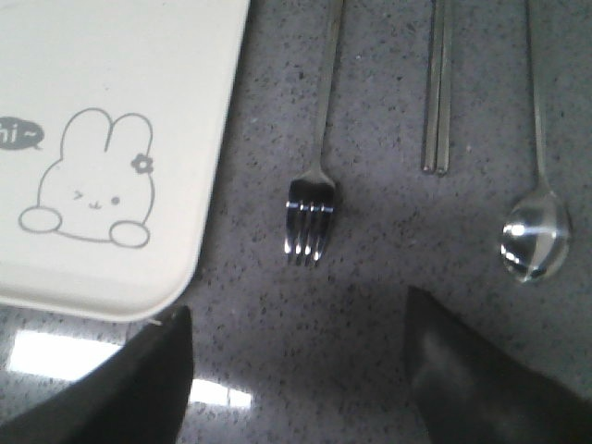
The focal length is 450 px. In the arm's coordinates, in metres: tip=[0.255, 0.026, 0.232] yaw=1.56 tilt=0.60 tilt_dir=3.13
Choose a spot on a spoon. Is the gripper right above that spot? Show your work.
Spoon: at (536, 236)
Going straight down, the gripper lands at: (303, 329)
Offset right in the image ≈ 0.125 m
Offset up in the image ≈ 0.045 m
Image right, in the arm's axes = (cos(yaw), sin(yaw)) = (cos(1.56), sin(1.56)) = (0.011, 1.000)
Image up, in the arm's axes = (-sin(yaw), cos(yaw)) = (-1.000, 0.011)
Move = offset right · image right + offset up · image up = 0.125 · (0.011, 1.000) + 0.045 · (-1.000, 0.011) = (-0.044, 0.125) m
New position = tip + move = (0.255, 0.026) + (-0.044, 0.125) = (0.211, 0.151) m
Length of the move = √((-0.044)² + 0.125²) = 0.133 m
Lined up (within 0.02 m)? 0.133 ≥ 0.02, so no
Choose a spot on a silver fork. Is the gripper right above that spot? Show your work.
Silver fork: at (312, 213)
Going straight down, the gripper lands at: (303, 329)
Offset right in the image ≈ 0.005 m
Offset up in the image ≈ 0.058 m
Image right, in the arm's axes = (cos(yaw), sin(yaw)) = (cos(1.56), sin(1.56)) = (0.011, 1.000)
Image up, in the arm's axes = (-sin(yaw), cos(yaw)) = (-1.000, 0.011)
Move = offset right · image right + offset up · image up = 0.005 · (0.011, 1.000) + 0.058 · (-1.000, 0.011) = (-0.058, 0.006) m
New position = tip + move = (0.255, 0.026) + (-0.058, 0.006) = (0.197, 0.032) m
Length of the move = √((-0.058)² + 0.006²) = 0.058 m
Lined up (within 0.02 m)? 0.058 ≥ 0.02, so no
